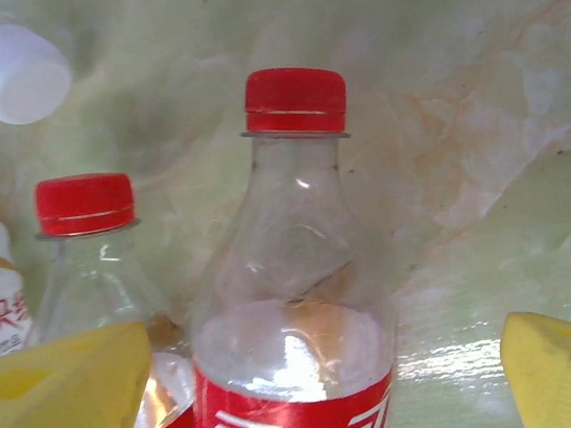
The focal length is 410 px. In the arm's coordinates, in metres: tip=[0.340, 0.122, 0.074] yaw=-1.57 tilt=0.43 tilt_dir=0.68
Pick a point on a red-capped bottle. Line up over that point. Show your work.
Red-capped bottle: at (293, 271)
Going straight down, the gripper lands at: (369, 259)
Error right in the image ≈ -0.030 m
Error up in the image ≈ -0.007 m
Image right, in the arm's axes = (cos(yaw), sin(yaw)) = (cos(-1.57), sin(-1.57)) = (0.001, -1.000)
Image up, in the arm's axes = (-sin(yaw), cos(yaw)) = (1.000, 0.001)
Move = error right × image right + error up × image up = -0.030 × (0.001, -1.000) + (-0.007) × (1.000, 0.001) = (-0.007, 0.030) m
Goal = tip + move = (0.340, 0.122) + (-0.007, 0.030) = (0.333, 0.152) m
Length of the move = √((-0.007)² + 0.030²) = 0.031 m
Lined up already (within 0.02 m)? 0.031 ≥ 0.02, so no
